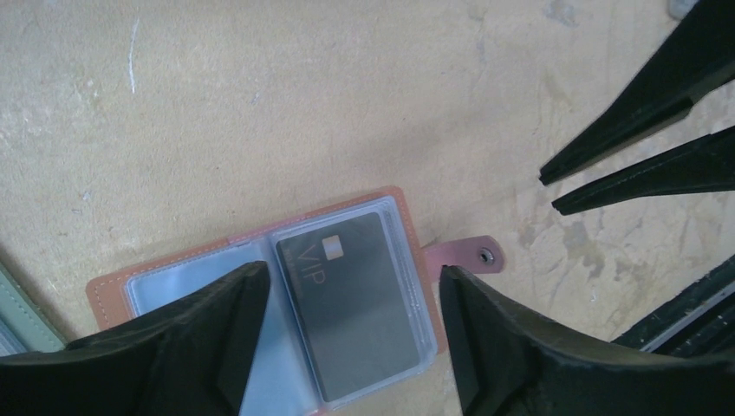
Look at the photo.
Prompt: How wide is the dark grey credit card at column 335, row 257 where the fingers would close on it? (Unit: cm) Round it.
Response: 5 centimetres

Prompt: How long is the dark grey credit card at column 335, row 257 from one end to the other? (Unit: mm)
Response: 84 millimetres

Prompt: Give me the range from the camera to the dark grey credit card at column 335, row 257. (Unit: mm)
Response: 186 millimetres

